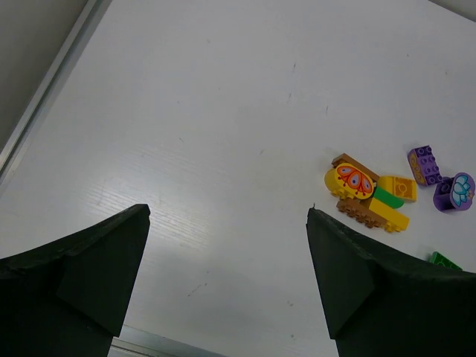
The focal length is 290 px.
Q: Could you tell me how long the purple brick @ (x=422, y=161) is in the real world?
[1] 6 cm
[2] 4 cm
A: [1] 6 cm
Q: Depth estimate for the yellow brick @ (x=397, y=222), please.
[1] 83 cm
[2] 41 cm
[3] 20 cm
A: [2] 41 cm
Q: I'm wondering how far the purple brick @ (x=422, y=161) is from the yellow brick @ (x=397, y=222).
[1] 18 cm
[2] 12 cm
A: [2] 12 cm
